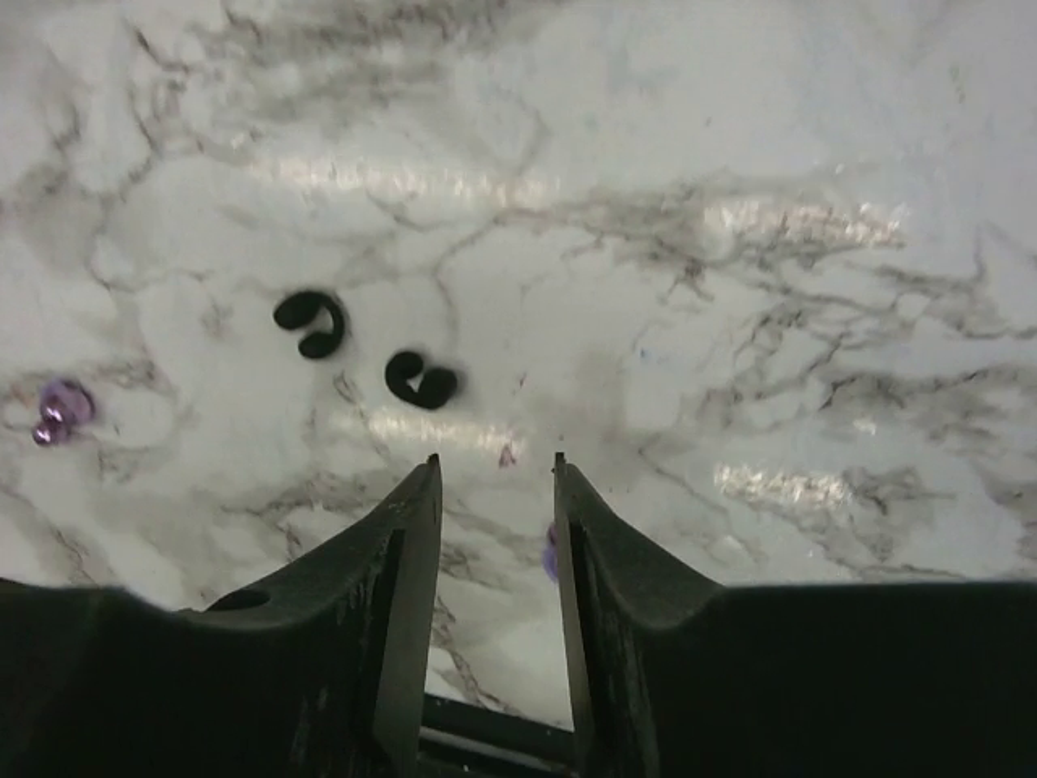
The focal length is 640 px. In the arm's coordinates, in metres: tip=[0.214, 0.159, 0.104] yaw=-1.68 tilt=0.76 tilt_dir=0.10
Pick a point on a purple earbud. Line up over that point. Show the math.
Purple earbud: pixel (67, 404)
Spot straight below the gripper: (553, 414)
Gap right in the image ≈ -0.203 m
Gap up in the image ≈ 0.002 m
Image right, in the arm's axes = (cos(yaw), sin(yaw)) = (cos(-1.68), sin(-1.68)) = (-0.109, -0.994)
Image up, in the arm's axes = (-sin(yaw), cos(yaw)) = (0.994, -0.109)
Move = gap right * image right + gap up * image up = -0.203 * (-0.109, -0.994) + 0.002 * (0.994, -0.109) = (0.024, 0.202) m
Target = tip + move = (0.214, 0.159) + (0.024, 0.202) = (0.238, 0.361) m
Length of the move = sqrt(0.024^2 + 0.202^2) = 0.203 m
Lined up before moving (within 0.02 m)? 0.203 >= 0.02, so no
